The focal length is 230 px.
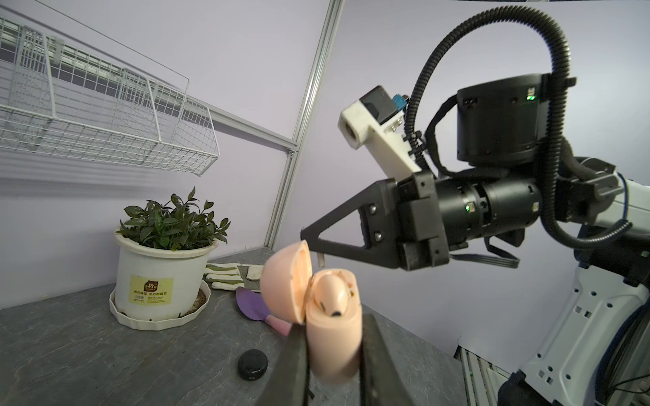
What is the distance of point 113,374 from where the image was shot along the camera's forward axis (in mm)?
317

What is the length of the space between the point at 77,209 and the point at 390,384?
1.981 feet

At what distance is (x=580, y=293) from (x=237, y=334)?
0.581 metres

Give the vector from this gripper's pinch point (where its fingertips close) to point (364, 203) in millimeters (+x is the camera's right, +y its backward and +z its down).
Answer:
(30, -90, -48)

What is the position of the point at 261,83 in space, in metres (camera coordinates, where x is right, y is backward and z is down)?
(-0.199, -0.676, -0.325)

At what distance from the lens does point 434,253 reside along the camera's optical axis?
157 millimetres

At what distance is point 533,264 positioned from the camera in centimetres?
60.7

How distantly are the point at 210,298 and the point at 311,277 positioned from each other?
53.1 cm

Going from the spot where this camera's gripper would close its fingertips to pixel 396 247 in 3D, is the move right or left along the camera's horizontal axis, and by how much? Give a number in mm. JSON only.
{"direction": "right", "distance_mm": 53}

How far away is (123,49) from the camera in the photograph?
1.282ft

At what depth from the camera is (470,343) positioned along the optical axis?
66.6 cm

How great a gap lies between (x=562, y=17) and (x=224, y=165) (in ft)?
3.202

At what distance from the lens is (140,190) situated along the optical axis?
501 mm

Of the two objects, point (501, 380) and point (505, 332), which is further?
point (505, 332)

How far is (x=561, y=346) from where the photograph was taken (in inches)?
13.11

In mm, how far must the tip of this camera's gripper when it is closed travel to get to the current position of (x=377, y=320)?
640

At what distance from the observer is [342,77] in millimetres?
837

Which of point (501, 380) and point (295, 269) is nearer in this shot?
point (295, 269)

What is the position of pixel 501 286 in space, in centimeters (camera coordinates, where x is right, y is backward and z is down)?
(48.1, -63.5, 22.6)

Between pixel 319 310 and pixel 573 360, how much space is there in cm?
46.1

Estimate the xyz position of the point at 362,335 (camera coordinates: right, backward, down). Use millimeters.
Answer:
(12, -80, 45)

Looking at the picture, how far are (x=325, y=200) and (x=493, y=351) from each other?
25.99 inches

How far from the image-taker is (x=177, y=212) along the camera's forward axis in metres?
0.413

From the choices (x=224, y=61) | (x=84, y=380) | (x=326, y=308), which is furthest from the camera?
(x=224, y=61)

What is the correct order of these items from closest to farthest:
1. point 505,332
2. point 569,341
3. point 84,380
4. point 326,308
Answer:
point 326,308, point 84,380, point 569,341, point 505,332

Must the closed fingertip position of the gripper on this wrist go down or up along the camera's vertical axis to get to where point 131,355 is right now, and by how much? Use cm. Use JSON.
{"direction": "down", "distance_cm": 17.2}

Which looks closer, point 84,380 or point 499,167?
point 499,167
